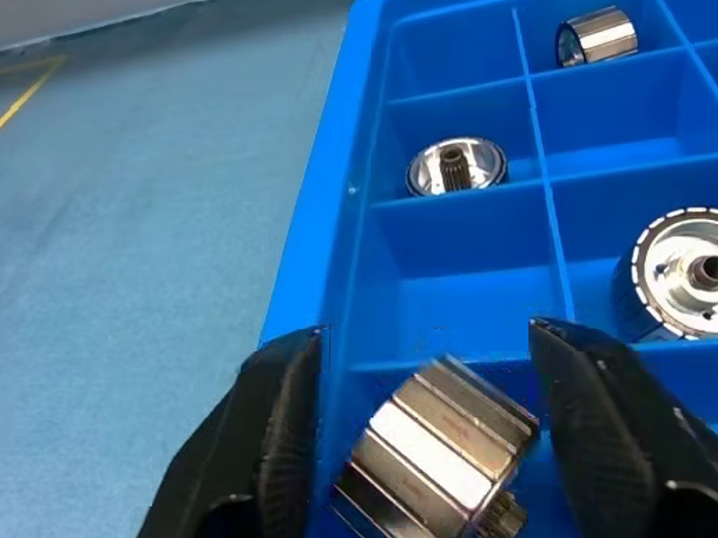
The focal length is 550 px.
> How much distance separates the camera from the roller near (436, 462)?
The roller near (436, 462) sits about 9.7 centimeters away.
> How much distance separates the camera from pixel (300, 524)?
Pixel (300, 524) sits about 8.4 centimeters away.
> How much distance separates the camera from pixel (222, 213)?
Pixel (222, 213) sits about 32.6 centimeters away.
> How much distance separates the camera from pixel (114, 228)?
Pixel (114, 228) sits about 34.7 centimeters away.
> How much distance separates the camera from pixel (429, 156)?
Pixel (429, 156) sits about 18.9 centimeters away.
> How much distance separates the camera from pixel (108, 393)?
Pixel (108, 393) sits about 25.8 centimeters away.
